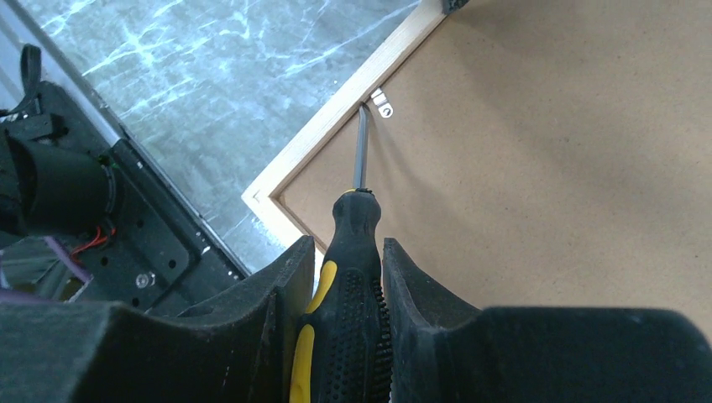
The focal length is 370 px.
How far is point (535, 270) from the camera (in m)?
0.217
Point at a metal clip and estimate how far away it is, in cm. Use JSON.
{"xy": [379, 98], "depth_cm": 24.2}
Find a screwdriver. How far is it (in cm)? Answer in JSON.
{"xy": [342, 365], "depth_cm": 9.5}
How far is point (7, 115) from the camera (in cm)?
28.9
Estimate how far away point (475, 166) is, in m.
0.227
